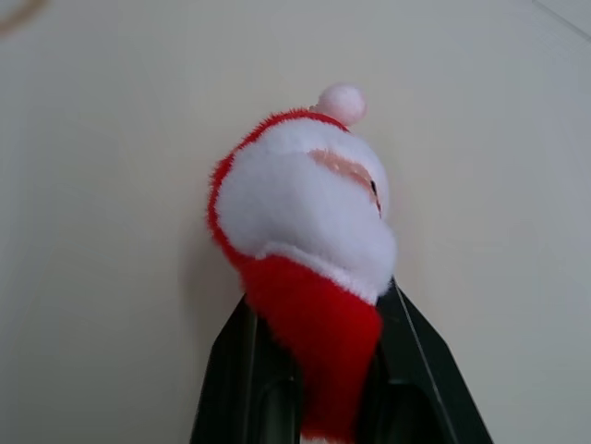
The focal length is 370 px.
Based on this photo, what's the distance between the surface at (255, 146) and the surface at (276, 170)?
0.010 m

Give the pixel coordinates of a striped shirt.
striped shirt not found

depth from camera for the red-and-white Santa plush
0.063 m

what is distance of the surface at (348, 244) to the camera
0.060 m

